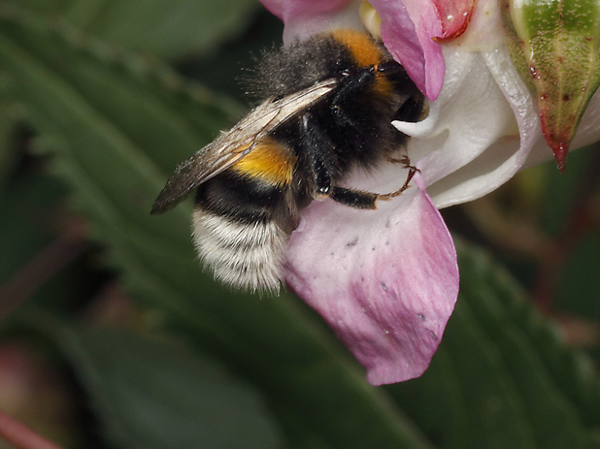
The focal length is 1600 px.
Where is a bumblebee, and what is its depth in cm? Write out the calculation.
Pixel: (295, 152)
Endpoints: (198, 253), (388, 53)
Apparent size = √((388 − 198)² + (253 − 53)²) = 276 px
True size ≈ 1.9 cm
Distance from the camera = focal length × true size ÷ apparent size = 1600 × 1.9 ÷ 276 = 11.0 cm
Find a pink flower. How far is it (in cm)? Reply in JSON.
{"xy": [444, 61], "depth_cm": 10.3}
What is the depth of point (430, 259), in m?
0.100
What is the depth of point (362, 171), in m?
0.113
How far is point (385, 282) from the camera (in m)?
0.102
